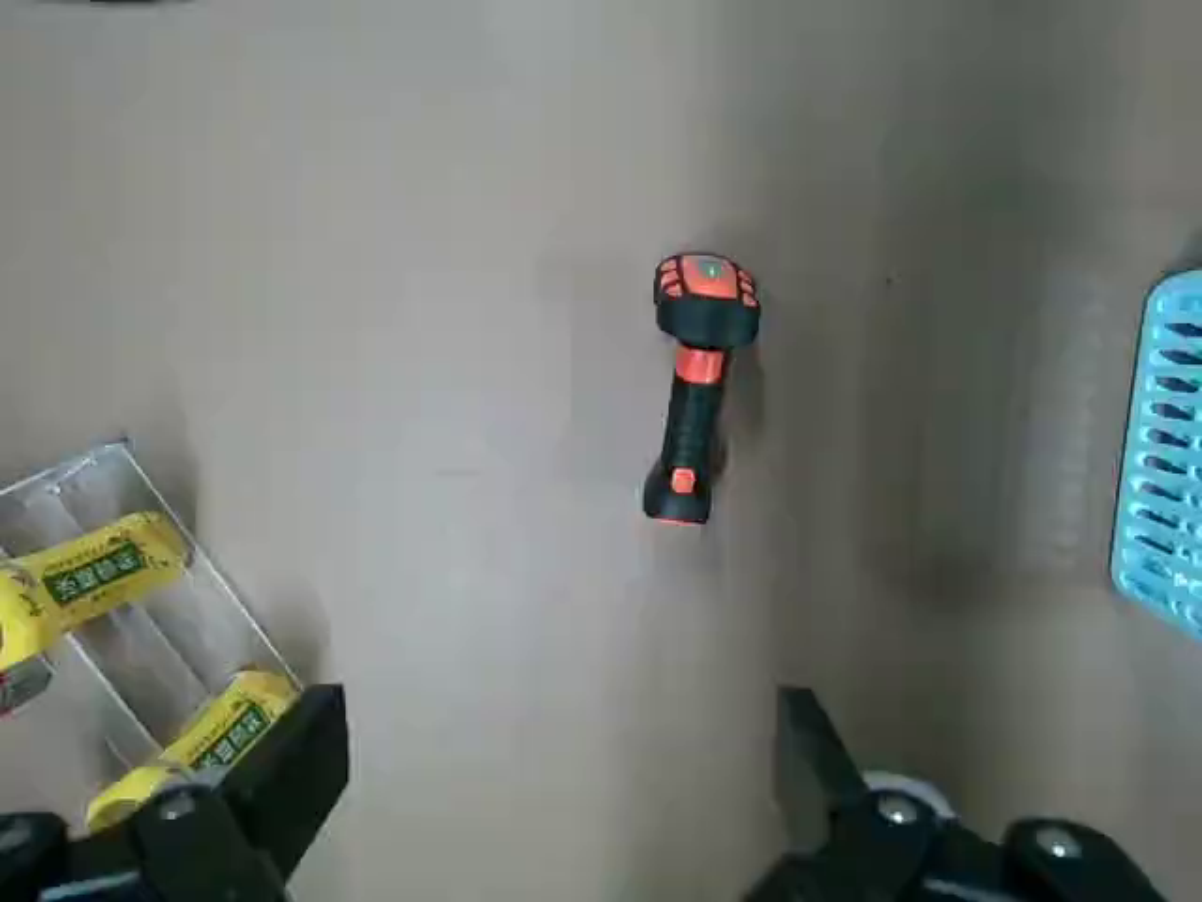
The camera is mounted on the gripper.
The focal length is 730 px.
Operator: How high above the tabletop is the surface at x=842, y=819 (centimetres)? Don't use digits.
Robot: Forty-eight centimetres
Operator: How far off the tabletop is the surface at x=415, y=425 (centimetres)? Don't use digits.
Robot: Zero centimetres
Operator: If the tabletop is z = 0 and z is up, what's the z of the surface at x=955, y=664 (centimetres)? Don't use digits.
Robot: Zero centimetres
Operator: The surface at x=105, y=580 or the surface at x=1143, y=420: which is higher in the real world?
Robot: The surface at x=105, y=580
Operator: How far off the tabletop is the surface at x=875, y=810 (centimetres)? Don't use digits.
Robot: Forty-eight centimetres
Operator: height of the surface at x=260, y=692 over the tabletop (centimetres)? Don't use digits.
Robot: Four centimetres
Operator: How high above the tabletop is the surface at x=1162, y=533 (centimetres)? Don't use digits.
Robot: Five centimetres
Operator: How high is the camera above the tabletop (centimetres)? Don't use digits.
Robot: Fifty-seven centimetres
